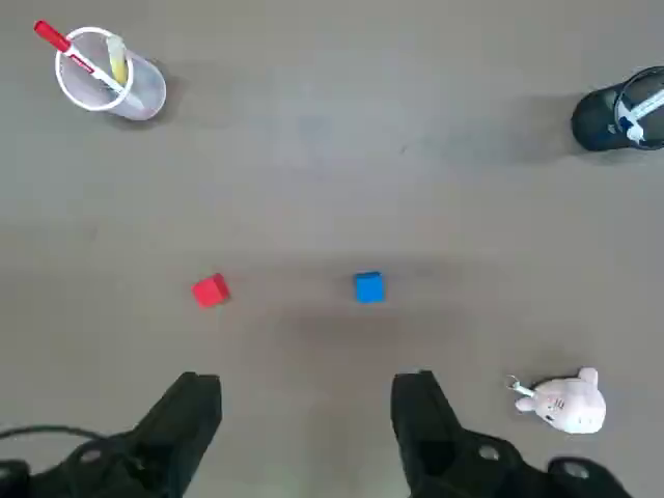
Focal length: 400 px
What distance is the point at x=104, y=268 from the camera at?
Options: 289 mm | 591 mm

591 mm

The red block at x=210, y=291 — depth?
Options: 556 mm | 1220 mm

556 mm

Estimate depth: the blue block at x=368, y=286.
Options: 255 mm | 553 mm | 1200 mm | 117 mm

553 mm

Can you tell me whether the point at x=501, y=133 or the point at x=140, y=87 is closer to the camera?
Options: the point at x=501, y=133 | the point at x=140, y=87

the point at x=140, y=87

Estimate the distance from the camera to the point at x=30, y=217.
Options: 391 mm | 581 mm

581 mm

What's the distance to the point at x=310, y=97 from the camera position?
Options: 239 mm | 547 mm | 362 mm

547 mm

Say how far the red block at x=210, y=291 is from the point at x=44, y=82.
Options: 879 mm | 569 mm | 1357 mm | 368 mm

368 mm

